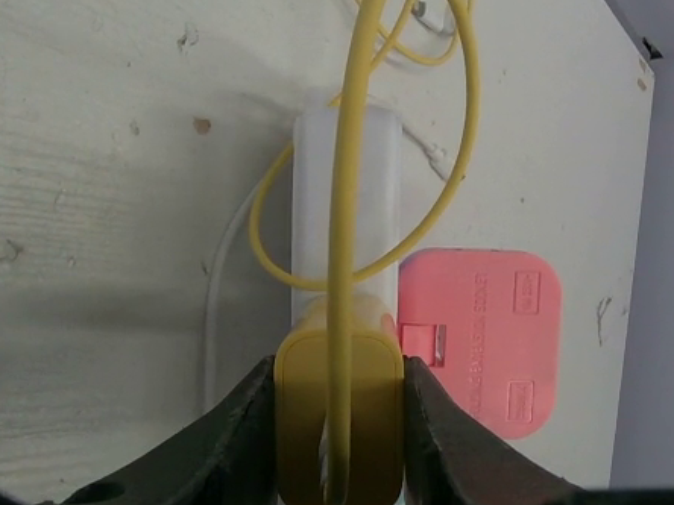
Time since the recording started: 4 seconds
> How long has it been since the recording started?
4 seconds
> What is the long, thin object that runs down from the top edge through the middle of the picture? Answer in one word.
Cable
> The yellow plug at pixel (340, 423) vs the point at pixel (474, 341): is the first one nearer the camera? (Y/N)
Y
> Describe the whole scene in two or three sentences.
A dark gripper at the bottom of the view holds a yellow plug with a looping yellow cable over a long white block that looks like a power strip. A flat, rounded pink object lies to the right, and thin white cords are nearby. Everything rests on a worn, pale surface with marks and scuffs.
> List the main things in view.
Yellow plug and cable, white power strip, pink object, white cords, dark gripper
